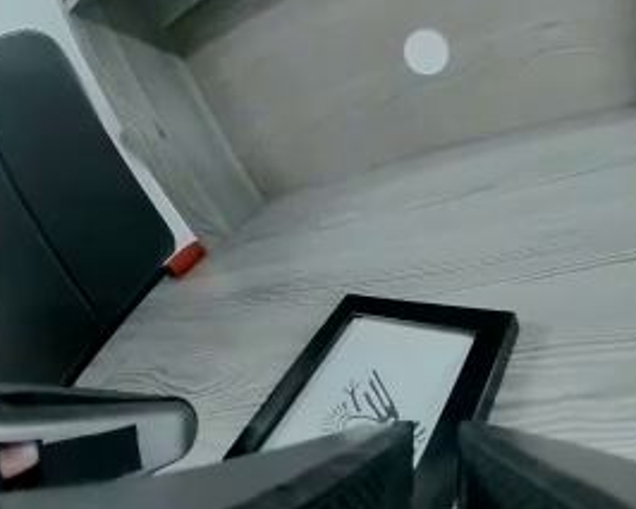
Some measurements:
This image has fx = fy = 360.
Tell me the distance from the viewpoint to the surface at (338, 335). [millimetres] Estimated at 208 millimetres.
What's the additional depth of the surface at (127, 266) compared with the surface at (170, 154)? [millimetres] Looks like 135 millimetres.
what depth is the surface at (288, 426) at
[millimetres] 175 millimetres.
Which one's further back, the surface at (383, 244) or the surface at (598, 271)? the surface at (383, 244)
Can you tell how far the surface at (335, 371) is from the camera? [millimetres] Roughly 188 millimetres.
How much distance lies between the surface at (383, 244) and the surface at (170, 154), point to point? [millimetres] It's about 308 millimetres.
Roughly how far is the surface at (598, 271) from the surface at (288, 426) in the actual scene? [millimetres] I get 182 millimetres.
